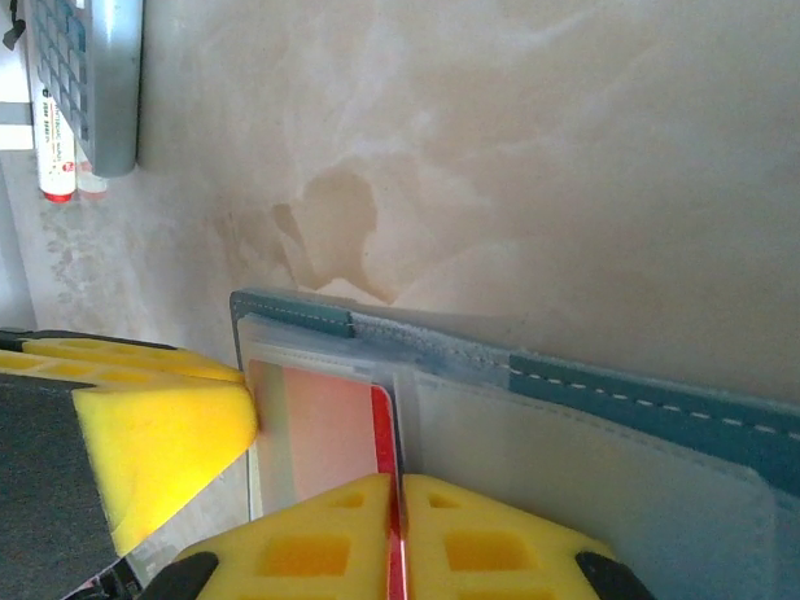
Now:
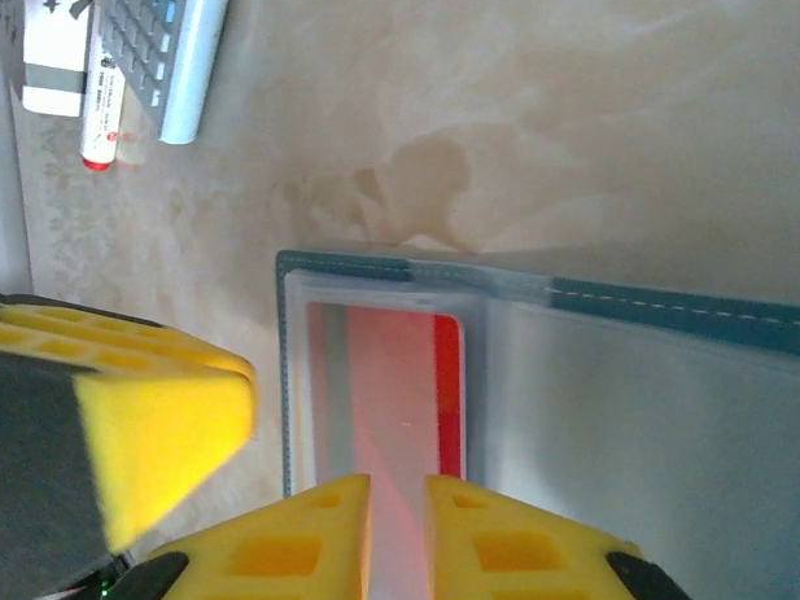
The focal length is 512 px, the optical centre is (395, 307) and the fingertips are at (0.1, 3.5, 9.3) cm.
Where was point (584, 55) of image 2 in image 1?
[478, 70]
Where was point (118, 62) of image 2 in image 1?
[51, 93]
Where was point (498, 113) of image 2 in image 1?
[398, 142]
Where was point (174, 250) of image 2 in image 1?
[135, 284]
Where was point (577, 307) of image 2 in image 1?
[509, 383]
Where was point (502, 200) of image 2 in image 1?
[411, 243]
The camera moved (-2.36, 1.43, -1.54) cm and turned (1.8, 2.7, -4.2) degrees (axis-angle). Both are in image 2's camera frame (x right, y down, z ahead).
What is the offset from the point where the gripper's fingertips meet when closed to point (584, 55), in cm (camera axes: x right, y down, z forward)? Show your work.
Match in image 1: (478, 70)
Lens distortion: small
Corrected for the turn = (478, 70) rotated by (-1.8, -2.7, 4.2) degrees = (469, 97)
Shift in x = 469 - 584 = -115 px
Pixels from centre = 469 - 395 = 74 px
Depth = (focal length × move right - pixels from centre × move ahead) / shift = (512 × (-2.36) - 74 × (-1.54)) / (-115) = (-1208.32 - (-113.96)) / (-115) = -1094.36 / (-115) = 9.5 cm
Right of the camera = (x - centre x) × depth / focal length = (584 - 395) × 9.5 / 512 = 3.5 cm
Down from the camera = (y - centre y) × depth / focal length = (55 - 307) × 9.5 / 512 = -4.7 cm
From the fingertips = (right, down, depth) - fingertips = (3.5, -4.7, 9.5) - (0.1, 3.5, 9.3) = (3.4, -8.2, 0.2) cm
Would closing now pinch that exact spot? no
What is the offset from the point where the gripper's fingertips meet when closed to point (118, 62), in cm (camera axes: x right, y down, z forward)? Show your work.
Match in image 1: (51, 93)
Lens distortion: small
Corrected for the turn = (51, 93) rotated by (-1.8, -2.7, 4.2) degrees = (36, 79)
Shift in x = 36 - 118 = -82 px
Pixels from centre = 36 - 395 = -359 px
Depth = (focal length × move right - pixels from centre × move ahead) / shift = (512 × (-2.36) - (-359) × (-1.54)) / (-82) = (-1208.32 - 552.86) / (-82) = -1761.18 / (-82) = 21.5 cm
Right of the camera ≈ -11.8 cm
Down from the camera ≈ -10.4 cm
From the fingertips = (right, down, depth) - fingertips = (-11.8, -10.4, 21.5) - (0.1, 3.5, 9.3) = (-11.9, -13.9, 12.2) cm
Would closing now pinch that exact spot? no
